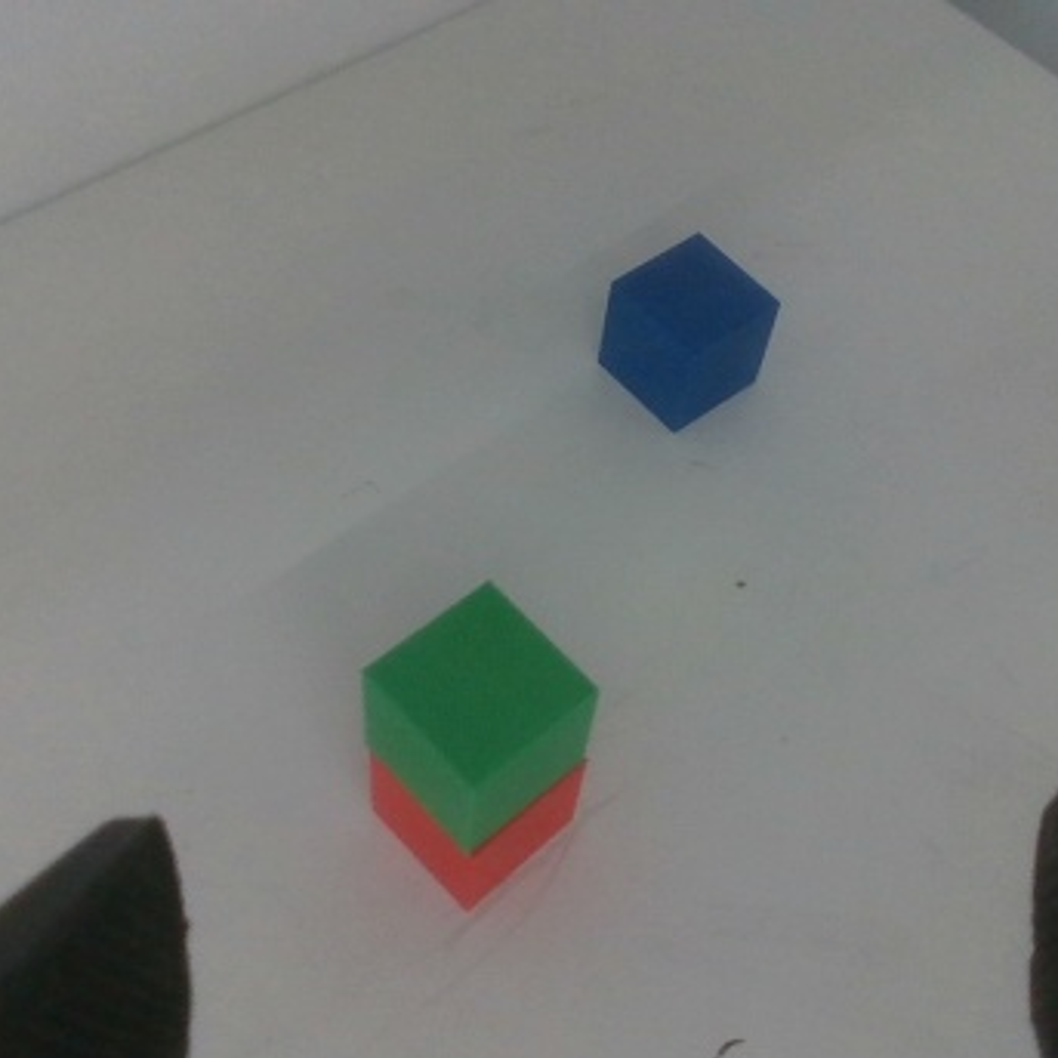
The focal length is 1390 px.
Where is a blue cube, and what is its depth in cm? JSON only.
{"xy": [686, 328], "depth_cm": 57.1}
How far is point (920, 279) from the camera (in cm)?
67.1
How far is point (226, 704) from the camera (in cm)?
51.7
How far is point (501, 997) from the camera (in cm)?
46.0
